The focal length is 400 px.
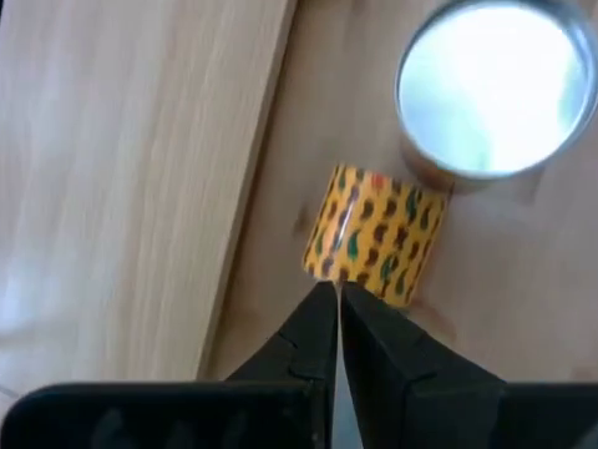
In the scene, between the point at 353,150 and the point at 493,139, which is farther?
the point at 353,150

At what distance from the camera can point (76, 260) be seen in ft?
0.85

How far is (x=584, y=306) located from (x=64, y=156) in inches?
12.73

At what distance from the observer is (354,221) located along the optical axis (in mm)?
197

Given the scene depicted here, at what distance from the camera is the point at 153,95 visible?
0.784ft

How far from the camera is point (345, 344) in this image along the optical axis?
0.305ft

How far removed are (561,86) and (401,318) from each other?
0.379 feet

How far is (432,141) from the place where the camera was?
0.15 metres

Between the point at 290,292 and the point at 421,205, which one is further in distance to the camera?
the point at 290,292

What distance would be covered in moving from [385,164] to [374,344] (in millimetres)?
188

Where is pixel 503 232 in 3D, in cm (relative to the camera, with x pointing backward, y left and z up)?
(-22.9, -11.7, -0.5)

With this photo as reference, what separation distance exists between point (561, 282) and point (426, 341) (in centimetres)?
19.6

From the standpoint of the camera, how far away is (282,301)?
0.27 m

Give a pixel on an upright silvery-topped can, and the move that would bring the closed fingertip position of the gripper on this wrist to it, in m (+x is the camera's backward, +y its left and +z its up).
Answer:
(497,86), offset (-0.037, -0.062, 0.070)

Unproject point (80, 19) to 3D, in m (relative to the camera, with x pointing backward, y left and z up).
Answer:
(-0.252, 0.137, 0.128)

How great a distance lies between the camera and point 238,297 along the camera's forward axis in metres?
0.28

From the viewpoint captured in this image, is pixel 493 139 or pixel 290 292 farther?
pixel 290 292

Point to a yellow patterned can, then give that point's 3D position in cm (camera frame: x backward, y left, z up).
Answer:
(379,235), at (-19.5, -3.9, -0.5)

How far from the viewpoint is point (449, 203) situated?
23.7 cm
